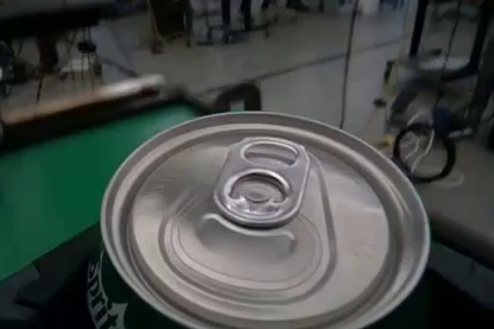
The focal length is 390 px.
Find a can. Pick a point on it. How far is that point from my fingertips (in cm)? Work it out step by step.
Where the fingertips would meet: at (233, 230), depth ≈ 10.9 cm
Can: at (254, 271), depth ≈ 6.4 cm
Ahead = object depth - fingertip depth = 6.4 - 10.9 = -4.5 cm
Right of the fingertips ≈ -0.1 cm
Down from the fingertips ≈ -0.1 cm
Straight-line distance = √(ahead² + right² + down²) = √((-4.5)² + (-0.1)² + (-0.1)²) = 4.5 cm
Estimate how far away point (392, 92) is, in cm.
289.5
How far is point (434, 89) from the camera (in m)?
2.899
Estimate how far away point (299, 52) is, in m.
3.935
